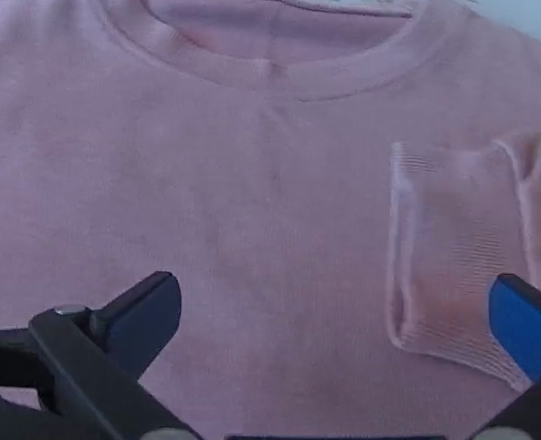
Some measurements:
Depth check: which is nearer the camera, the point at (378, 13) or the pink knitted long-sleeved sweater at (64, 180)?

The pink knitted long-sleeved sweater at (64, 180).

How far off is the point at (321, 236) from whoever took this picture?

22.1 cm.

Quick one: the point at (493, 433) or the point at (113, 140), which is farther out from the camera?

The point at (113, 140).

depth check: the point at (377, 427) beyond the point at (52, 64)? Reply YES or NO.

NO.

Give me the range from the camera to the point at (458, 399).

19.8 cm.

